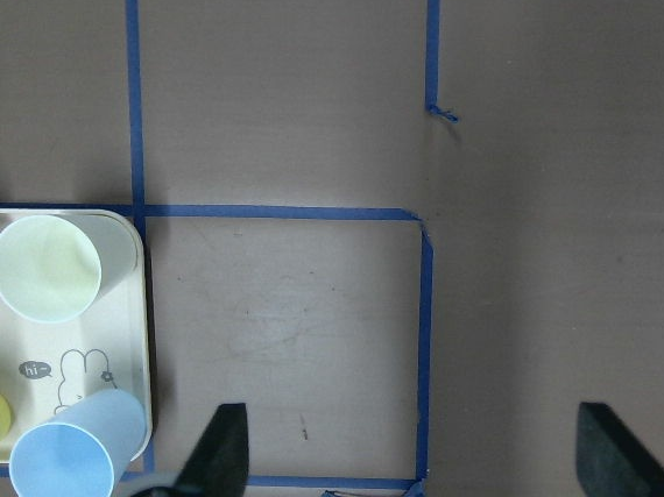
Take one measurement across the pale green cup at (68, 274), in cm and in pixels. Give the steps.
Physical span ≈ 7.6 cm
Edge pixels: (68, 214), (68, 319)
Span in the image = 319 - 214 = 105 px
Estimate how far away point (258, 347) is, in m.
0.461
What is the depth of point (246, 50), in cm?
43.1
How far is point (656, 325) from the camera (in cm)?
45.3
